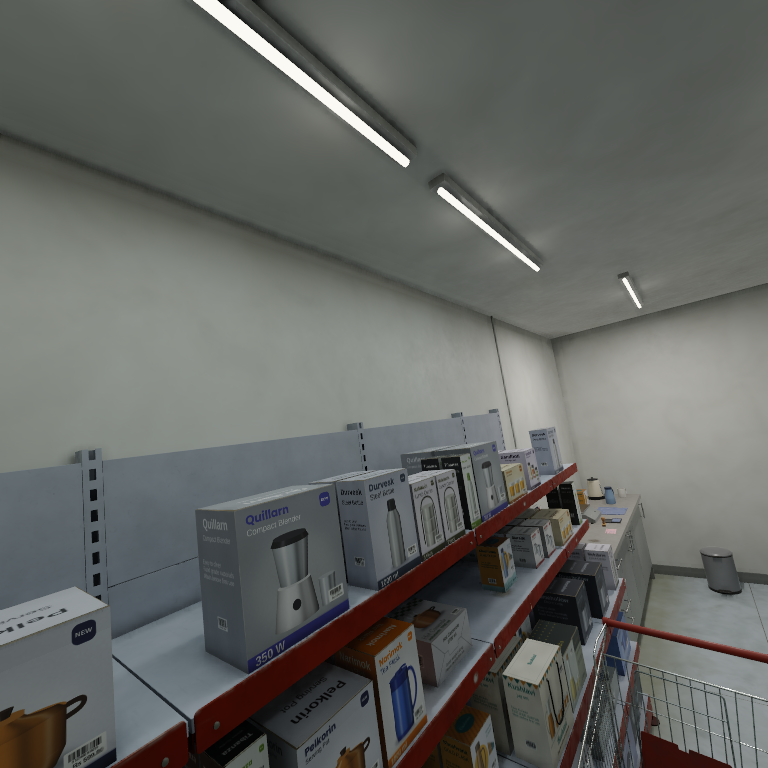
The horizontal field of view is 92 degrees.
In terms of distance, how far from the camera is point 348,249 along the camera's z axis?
1.831m

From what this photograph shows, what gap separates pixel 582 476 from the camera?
4659 mm

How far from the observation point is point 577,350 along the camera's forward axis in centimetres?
471.2

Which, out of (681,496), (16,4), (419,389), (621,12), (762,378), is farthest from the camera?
(681,496)

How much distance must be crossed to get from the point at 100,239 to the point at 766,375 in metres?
5.272

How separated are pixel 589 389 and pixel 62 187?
5.020m

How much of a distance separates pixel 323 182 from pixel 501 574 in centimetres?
177.4

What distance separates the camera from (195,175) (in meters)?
1.214

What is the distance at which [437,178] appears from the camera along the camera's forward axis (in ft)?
4.545

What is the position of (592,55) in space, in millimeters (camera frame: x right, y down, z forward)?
(561, -884, 998)

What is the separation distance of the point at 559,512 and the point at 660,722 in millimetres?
1443

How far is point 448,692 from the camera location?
1.087 meters

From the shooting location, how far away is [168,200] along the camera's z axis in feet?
4.222

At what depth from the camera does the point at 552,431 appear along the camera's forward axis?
2.365 meters

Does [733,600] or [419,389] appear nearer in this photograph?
[419,389]

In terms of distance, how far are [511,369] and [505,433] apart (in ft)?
2.372

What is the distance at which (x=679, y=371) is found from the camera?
4069 mm

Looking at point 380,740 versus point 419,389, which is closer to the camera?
point 380,740

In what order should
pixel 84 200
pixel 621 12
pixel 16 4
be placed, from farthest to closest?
pixel 84 200 > pixel 621 12 > pixel 16 4

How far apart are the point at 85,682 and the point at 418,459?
1.253 m

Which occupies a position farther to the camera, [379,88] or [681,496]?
[681,496]

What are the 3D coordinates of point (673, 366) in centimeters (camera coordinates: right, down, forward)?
(320.3, -19.4, 410.2)

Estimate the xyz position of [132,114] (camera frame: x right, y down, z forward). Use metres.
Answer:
(-0.661, -0.709, 0.975)
